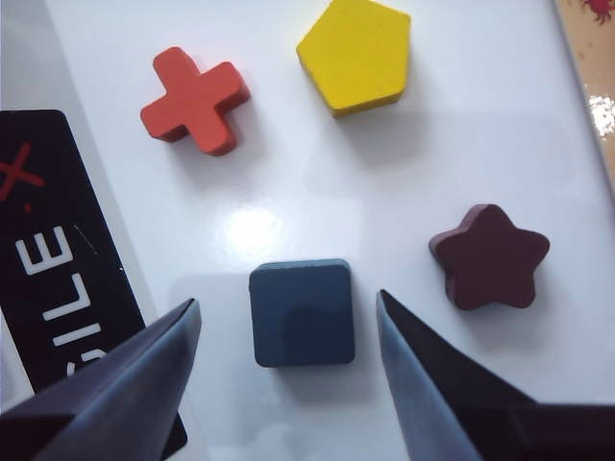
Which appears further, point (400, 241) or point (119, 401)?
point (400, 241)

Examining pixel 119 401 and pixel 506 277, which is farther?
pixel 506 277

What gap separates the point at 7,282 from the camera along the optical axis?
20.2 cm

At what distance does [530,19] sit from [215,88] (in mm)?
104

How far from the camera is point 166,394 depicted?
90 millimetres

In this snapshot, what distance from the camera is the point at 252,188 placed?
15.3 cm

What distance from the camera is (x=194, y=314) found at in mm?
108

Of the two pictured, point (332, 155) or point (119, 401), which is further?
point (332, 155)

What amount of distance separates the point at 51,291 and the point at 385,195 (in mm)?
159

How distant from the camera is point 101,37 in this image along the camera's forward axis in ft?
0.500

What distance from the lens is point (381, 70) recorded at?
0.136 meters

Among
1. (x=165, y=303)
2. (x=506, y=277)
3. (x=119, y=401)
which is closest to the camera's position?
(x=119, y=401)

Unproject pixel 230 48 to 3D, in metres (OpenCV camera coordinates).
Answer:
(-0.028, -0.062, 0.150)

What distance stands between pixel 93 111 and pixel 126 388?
115 millimetres

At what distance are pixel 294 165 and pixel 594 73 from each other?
0.099 meters

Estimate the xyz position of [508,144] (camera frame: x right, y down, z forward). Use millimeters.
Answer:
(64, -28, 145)

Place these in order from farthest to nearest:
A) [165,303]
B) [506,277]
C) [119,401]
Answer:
[165,303]
[506,277]
[119,401]

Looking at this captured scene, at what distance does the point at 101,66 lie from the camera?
0.502ft

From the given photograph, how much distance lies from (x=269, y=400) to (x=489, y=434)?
4.58 inches

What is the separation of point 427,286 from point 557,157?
5.9cm

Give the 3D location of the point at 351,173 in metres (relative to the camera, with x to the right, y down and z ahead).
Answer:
(0.013, -0.019, 0.150)

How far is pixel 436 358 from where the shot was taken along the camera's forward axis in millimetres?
80

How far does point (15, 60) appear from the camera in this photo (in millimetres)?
194
